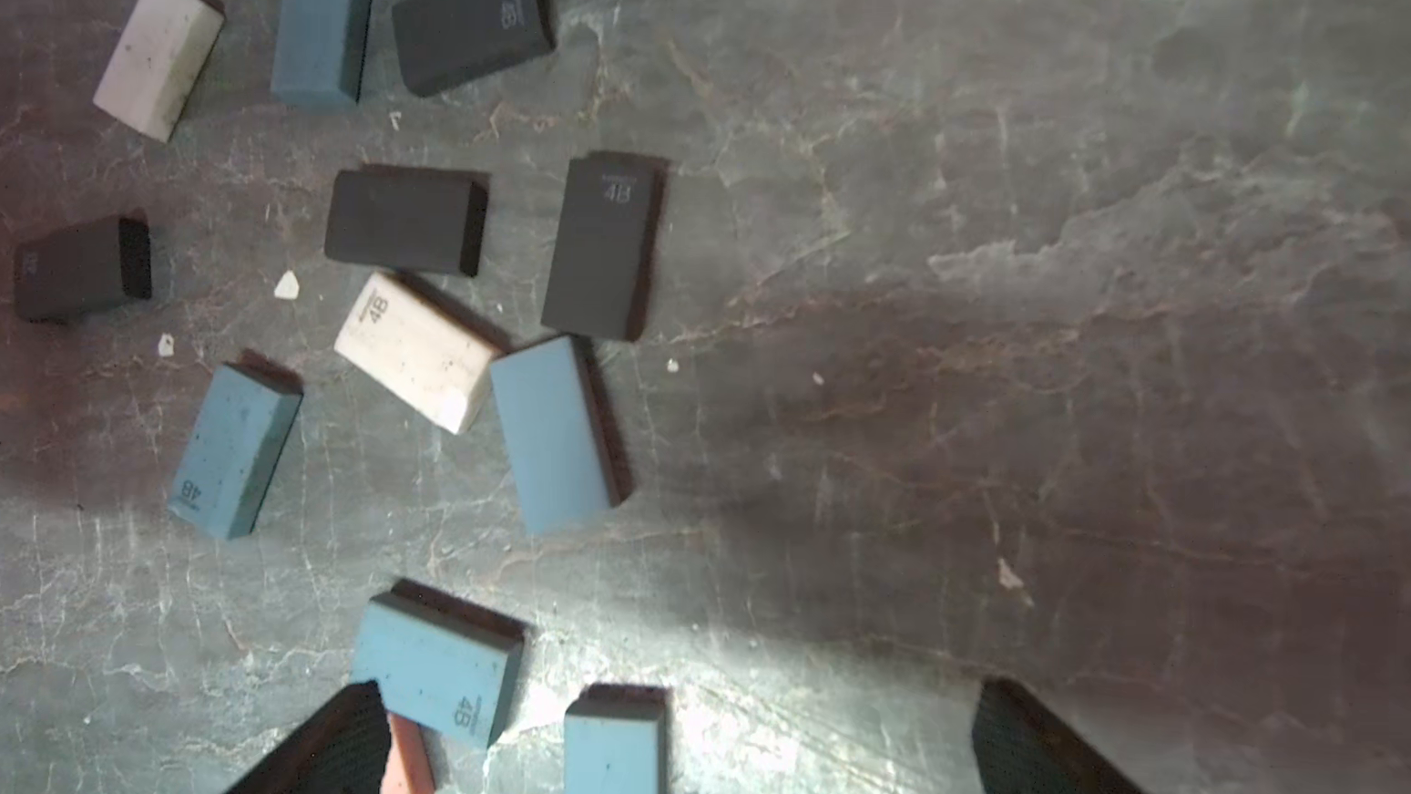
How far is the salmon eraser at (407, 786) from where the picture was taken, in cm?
16.3 cm
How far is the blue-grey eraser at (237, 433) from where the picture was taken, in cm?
18.1 cm
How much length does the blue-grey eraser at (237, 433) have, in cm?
4.7 cm
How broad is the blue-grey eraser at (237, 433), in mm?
26 mm
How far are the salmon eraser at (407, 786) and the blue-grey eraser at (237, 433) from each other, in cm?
10.6 cm
